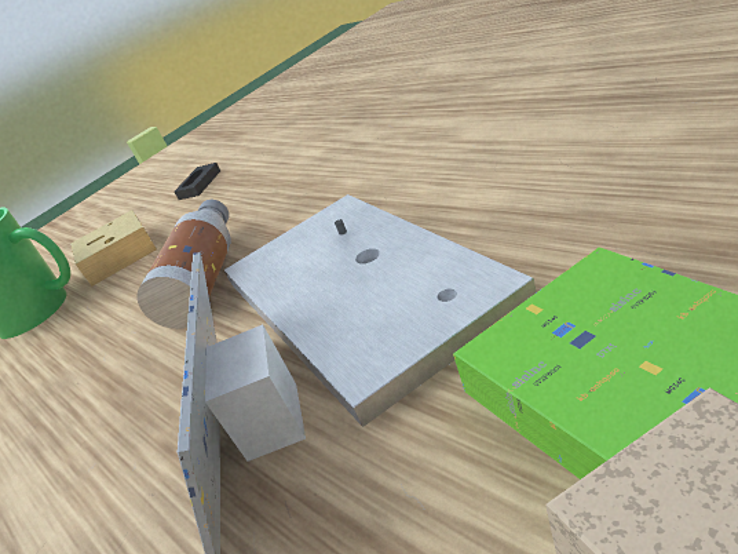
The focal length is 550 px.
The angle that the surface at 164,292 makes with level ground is 90 degrees.
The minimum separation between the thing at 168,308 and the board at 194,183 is 13.7 centimetres.
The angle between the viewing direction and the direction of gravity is 57 degrees.
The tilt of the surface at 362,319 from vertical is 90 degrees.
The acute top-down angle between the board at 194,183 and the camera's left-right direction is 76 degrees.
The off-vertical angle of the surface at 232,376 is 90 degrees.
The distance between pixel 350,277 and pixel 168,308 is 15.0 centimetres.
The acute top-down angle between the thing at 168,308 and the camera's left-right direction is 89 degrees.
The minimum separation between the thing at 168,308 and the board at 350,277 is 0.6 centimetres.
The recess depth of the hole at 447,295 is 0.5 centimetres.
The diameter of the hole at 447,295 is 1.2 centimetres.
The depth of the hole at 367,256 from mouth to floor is 0.8 centimetres.
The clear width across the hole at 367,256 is 1.8 centimetres.
